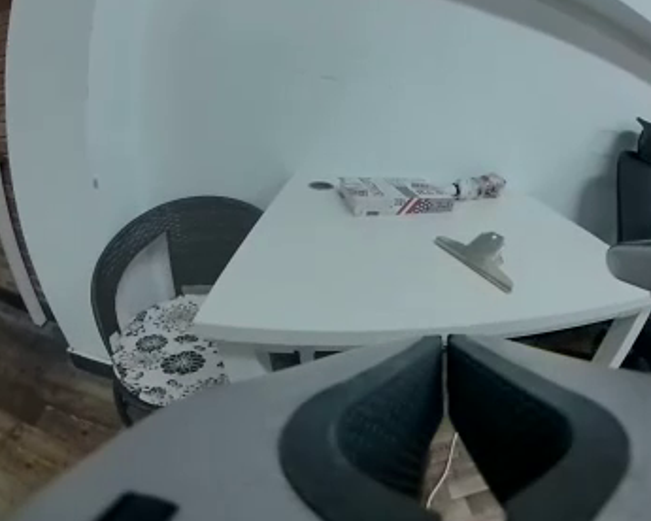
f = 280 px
Q: How far is the point at (240, 263) from me, looking through this camera (centimetres)?
A: 44.6 centimeters
Q: How far off is the point at (468, 121) from whoever took this picture (centimetres)?
A: 70.8 centimeters
Q: I want to know how far the point at (289, 308) is from the camera. (in centimetres)
A: 36.5 centimeters
Q: Which is nearest the camera out of the point at (631, 295) and the point at (631, 34)?
A: The point at (631, 295)
Q: Find how much deeper the point at (585, 159) is than the point at (550, 17) in this image. (in centimetres)
A: 22.6 centimeters
